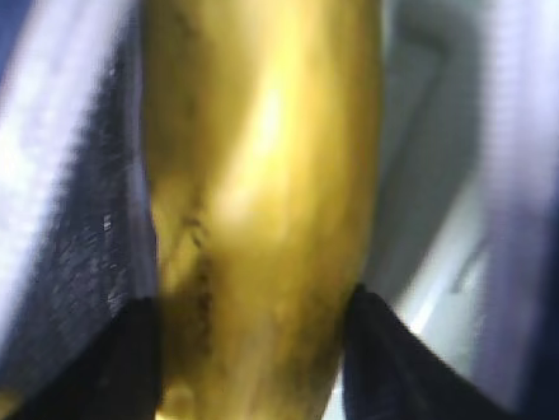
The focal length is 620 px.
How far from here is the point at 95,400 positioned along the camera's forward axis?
3.22 inches

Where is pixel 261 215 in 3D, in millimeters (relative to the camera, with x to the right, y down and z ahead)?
(-3, 1, 91)

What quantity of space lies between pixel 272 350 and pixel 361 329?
0.63 inches

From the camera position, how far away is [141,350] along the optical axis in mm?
102

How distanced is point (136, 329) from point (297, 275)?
28 millimetres

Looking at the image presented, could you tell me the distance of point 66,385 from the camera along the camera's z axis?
0.278ft

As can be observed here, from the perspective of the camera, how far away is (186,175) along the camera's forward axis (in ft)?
0.30

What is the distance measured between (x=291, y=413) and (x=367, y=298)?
2.5 cm

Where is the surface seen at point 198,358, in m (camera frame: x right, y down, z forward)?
(-0.013, 0.025, 0.103)

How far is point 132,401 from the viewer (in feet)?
0.32

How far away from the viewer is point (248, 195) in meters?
0.09

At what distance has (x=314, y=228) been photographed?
0.305 ft

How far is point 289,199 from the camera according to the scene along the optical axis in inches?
3.53

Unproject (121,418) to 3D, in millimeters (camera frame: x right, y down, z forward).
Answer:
(-23, 30, 91)

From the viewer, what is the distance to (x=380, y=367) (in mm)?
96

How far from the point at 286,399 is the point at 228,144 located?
48mm
